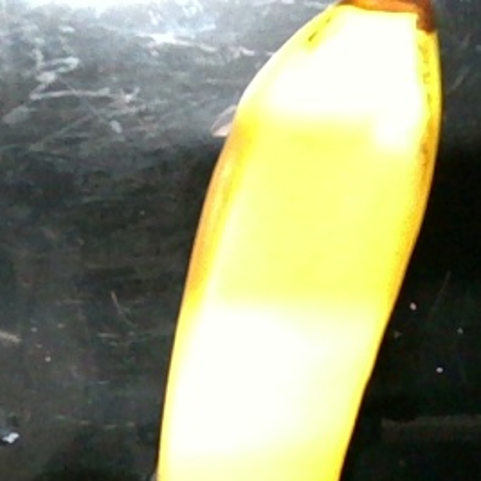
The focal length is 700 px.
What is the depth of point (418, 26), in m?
0.107
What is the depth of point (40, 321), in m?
0.149
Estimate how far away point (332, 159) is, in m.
0.106
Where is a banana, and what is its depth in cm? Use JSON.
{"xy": [319, 186], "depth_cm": 10.7}
